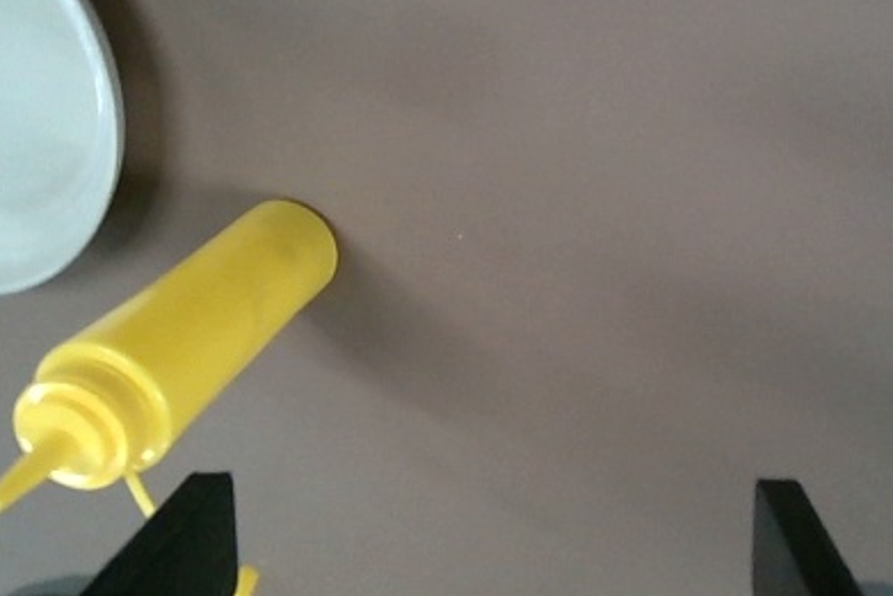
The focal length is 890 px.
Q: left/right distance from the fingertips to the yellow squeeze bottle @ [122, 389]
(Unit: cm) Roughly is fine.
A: 12 cm left
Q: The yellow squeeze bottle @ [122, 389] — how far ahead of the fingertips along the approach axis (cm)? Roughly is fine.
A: 10 cm
